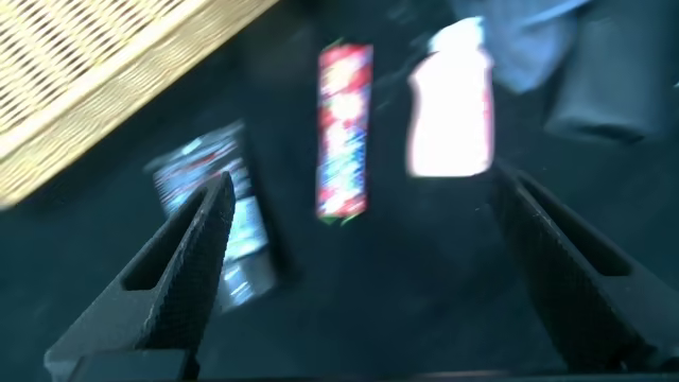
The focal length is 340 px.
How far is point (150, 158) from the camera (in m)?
0.271
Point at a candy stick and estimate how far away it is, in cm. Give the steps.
Position in the image: (345, 129)
Edge pixels: (343, 218), (346, 43)
Apparent size = √((346 - 343)² + (218 - 43)²) = 175 px
Physical size ≈ 13.4 cm
Depth = focal length · physical size / apparent size = 340 · 13.4 / 175 = 26.0 cm
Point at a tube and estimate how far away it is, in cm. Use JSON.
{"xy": [247, 227], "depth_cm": 24.8}
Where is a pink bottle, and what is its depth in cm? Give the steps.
Position in the image: (453, 111)
Edge pixels: (450, 25), (450, 176)
Apparent size = 176 - 25 = 151 px
Physical size ≈ 11.4 cm
Depth = focal length · physical size / apparent size = 340 · 11.4 / 151 = 25.7 cm
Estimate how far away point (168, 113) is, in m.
0.269
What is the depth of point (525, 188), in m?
0.102
